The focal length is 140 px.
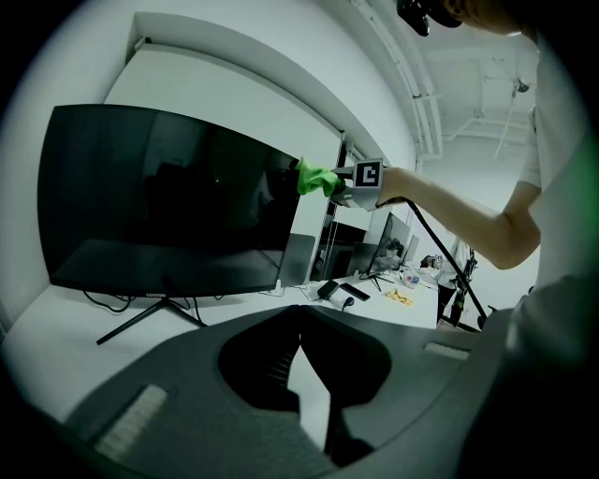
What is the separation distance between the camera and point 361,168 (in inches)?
8.91

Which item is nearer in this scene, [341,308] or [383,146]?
[341,308]

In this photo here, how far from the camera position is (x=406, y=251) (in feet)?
5.04

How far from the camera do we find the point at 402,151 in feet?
4.43

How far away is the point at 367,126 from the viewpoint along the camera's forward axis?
0.78 m

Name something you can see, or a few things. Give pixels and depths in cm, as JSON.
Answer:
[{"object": "screen", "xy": [168, 206], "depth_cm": 19.8}, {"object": "phone", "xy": [354, 292], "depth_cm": 69.9}, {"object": "power adapter", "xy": [328, 288], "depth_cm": 58.5}, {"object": "cloth", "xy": [316, 178], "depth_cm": 29.9}]

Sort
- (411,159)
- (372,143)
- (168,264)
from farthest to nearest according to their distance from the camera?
(411,159) > (372,143) > (168,264)

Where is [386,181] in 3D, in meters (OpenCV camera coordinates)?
(0.156, -0.101, 0.218)

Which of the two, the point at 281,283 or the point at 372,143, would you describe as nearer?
the point at 281,283

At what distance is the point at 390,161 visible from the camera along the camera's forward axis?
3.671ft

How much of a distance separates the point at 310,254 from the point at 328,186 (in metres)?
0.39

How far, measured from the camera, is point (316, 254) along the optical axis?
39.87 inches

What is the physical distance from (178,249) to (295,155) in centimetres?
69.4

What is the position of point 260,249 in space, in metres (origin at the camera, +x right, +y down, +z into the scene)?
(-0.094, 0.029, 0.342)

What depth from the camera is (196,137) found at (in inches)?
7.38

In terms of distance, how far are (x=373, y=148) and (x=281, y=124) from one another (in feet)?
2.66

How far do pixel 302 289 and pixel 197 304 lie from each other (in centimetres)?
43.4

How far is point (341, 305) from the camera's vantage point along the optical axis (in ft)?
1.86
